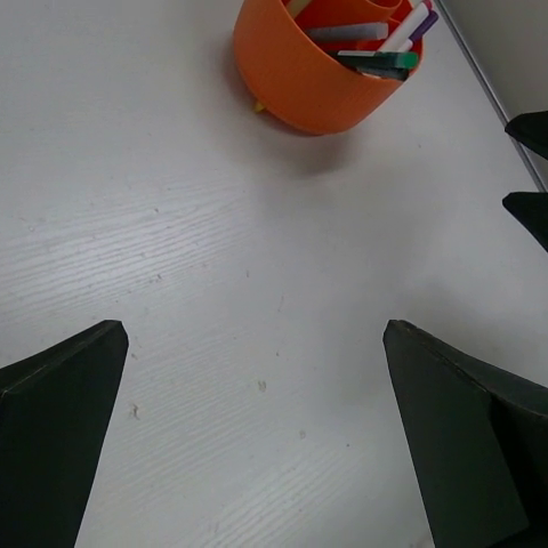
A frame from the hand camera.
Along the approach direction, how far must the gripper still advance to reach the purple cap (inches)?
=> 13 in more.
Which way is the purple cap from the gripper, left or right?
=> Right, as far as I can tell.
